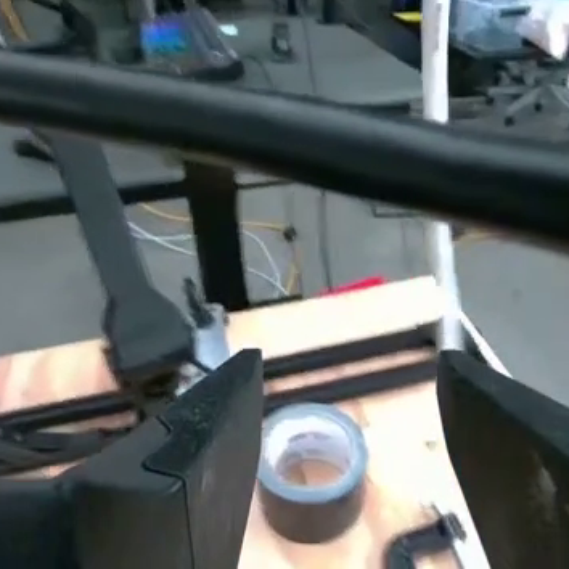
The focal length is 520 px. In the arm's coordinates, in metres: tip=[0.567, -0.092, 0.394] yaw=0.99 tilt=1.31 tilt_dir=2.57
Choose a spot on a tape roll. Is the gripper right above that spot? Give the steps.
Tape roll: pixel (314, 442)
Going straight down, the gripper lands: below the image
Gap right in the image: about -0.008 m
Gap up in the image: about 0.253 m
Image right, in the arm's axes = (cos(yaw), sin(yaw)) = (cos(0.99), sin(0.99)) = (0.549, 0.836)
Image up, in the arm's axes = (-sin(yaw), cos(yaw)) = (-0.836, 0.549)
Move = gap right * image right + gap up * image up = -0.008 * (0.549, 0.836) + 0.253 * (-0.836, 0.549) = (-0.216, 0.132) m
Goal = tip + move = (0.567, -0.092) + (-0.216, 0.132) = (0.351, 0.040) m
Length of the move = sqrt((-0.216)^2 + 0.132^2) = 0.253 m
Lined up (within 0.02 m)? 0.253 >= 0.02, so no
